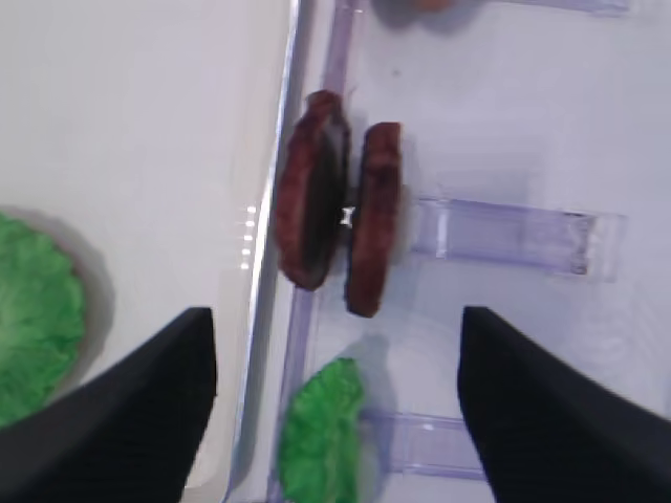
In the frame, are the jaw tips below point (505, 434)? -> no
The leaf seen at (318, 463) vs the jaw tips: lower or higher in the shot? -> lower
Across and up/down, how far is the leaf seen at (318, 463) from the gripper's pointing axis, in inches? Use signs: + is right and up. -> (-0.4, -5.6)
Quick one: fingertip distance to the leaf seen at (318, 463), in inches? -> 6.9
